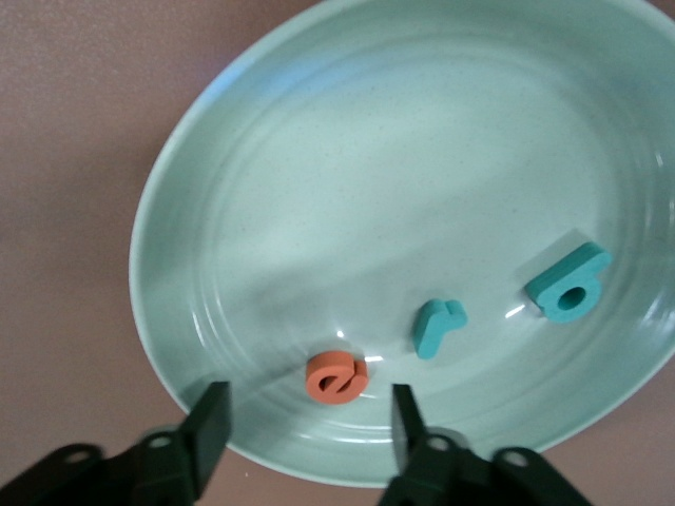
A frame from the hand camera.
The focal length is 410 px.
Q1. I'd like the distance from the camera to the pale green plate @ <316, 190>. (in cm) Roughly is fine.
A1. Roughly 14 centimeters

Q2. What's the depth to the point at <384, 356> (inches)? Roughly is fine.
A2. Roughly 7 inches

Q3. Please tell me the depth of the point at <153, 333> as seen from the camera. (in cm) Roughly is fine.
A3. Roughly 13 centimeters

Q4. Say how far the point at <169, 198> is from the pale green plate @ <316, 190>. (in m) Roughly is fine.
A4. Roughly 0.05 meters

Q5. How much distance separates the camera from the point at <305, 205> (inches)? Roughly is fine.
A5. Roughly 5 inches

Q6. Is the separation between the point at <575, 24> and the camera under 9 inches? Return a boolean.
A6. True

